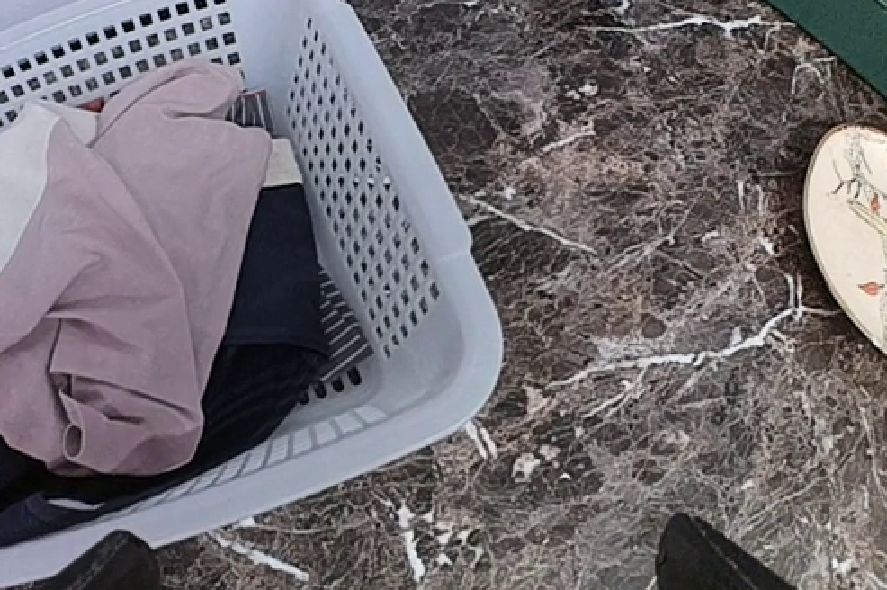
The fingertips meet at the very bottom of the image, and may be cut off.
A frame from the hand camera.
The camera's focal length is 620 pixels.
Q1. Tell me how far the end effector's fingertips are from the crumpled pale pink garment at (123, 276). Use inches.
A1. The crumpled pale pink garment at (123, 276) is 7.9 in away.

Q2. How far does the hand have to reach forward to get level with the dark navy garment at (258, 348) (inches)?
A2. Something like 7.3 in.

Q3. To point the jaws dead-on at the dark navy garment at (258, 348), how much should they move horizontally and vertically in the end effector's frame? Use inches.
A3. The sideways and vertical offset from the gripper's axis to the dark navy garment at (258, 348) is 2.8 in to the left and 3.1 in down.

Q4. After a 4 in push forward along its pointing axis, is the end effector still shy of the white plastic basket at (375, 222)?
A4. yes

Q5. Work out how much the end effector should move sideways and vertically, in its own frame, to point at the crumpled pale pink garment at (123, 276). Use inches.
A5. The sideways and vertical offset from the gripper's axis to the crumpled pale pink garment at (123, 276) is 4.7 in to the left and 1.1 in down.

